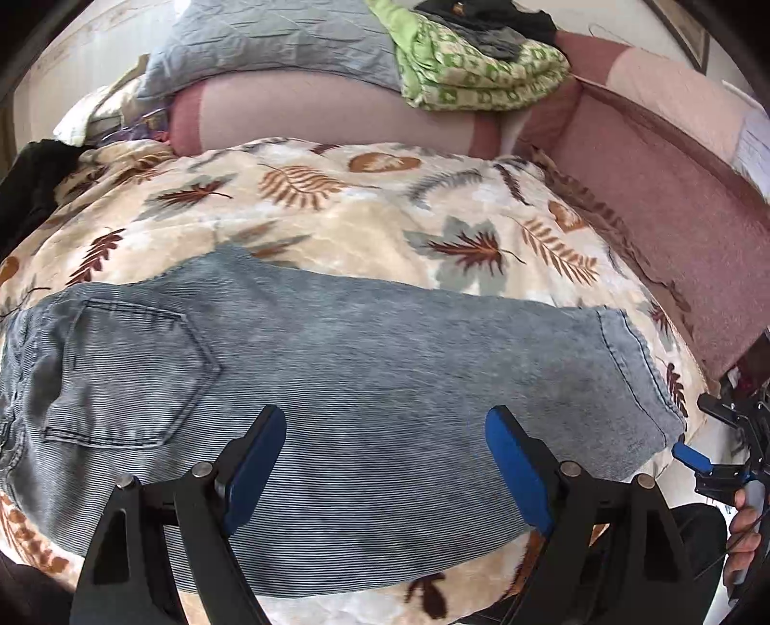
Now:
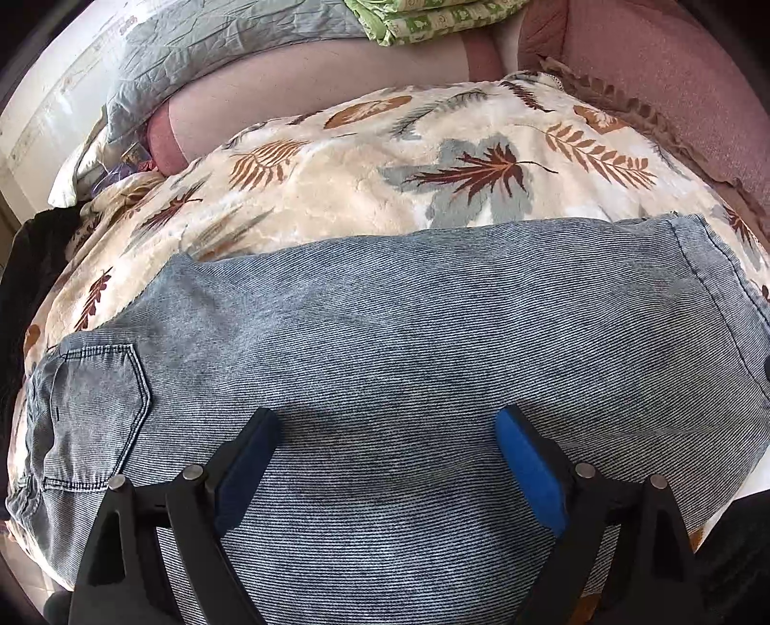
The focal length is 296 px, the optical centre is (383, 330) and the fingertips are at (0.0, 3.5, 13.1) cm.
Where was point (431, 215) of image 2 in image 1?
[439, 278]
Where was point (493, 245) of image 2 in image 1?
[484, 308]
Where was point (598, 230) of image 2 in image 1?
[547, 311]
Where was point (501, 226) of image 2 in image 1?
[488, 297]
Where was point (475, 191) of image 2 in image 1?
[468, 266]
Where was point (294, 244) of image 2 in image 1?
[336, 272]
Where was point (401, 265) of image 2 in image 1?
[430, 310]
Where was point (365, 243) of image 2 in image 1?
[408, 291]
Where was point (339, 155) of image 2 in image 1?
[375, 209]
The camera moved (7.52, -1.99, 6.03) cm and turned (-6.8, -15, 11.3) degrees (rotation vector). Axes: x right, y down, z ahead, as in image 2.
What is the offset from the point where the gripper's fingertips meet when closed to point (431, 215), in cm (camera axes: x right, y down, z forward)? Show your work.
Same point in image 1: (439, 278)
Lens distortion: small
With the camera's turn undone = (439, 278) rotated by (6.8, 15, -11.3) degrees = (511, 215)
Shift in x = 511 - 431 = 80 px
Pixels from centre = 511 - 383 = 128 px
Depth = (focal length × move right - pixels from centre × move ahead) / shift = (296 × 7.52 - 128 × 6.03) / 80 = (2225.92 - 771.84) / 80 = 1454.08 / 80 = 18.2 cm
Right of the camera ≈ 3.1 cm
Down from the camera ≈ -7.6 cm
From the fingertips = (right, down, depth) - fingertips = (3.1, -7.6, 18.2) - (0.0, 3.5, 13.1) = (3.1, -11.1, 5.1) cm
Between the fingers? no
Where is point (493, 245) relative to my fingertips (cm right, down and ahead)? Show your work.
Same point in image 1: (484, 308)
Lens distortion: small
With the camera's turn undone = (484, 308) rotated by (6.8, 15, -11.3) degrees = (573, 235)
Shift in x = 573 - 493 = 80 px
Pixels from centre = 573 - 383 = 190 px
Depth = (focal length × move right - pixels from centre × move ahead) / shift = (296 × 7.52 - 190 × 6.03) / 80 = (2225.92 - 1145.7) / 80 = 1080.22 / 80 = 13.5 cm
Right of the camera ≈ 5.4 cm
Down from the camera ≈ -4.2 cm
From the fingertips = (right, down, depth) - fingertips = (5.4, -4.2, 13.5) - (0.0, 3.5, 13.1) = (5.4, -7.7, 0.4) cm
Between the fingers? no
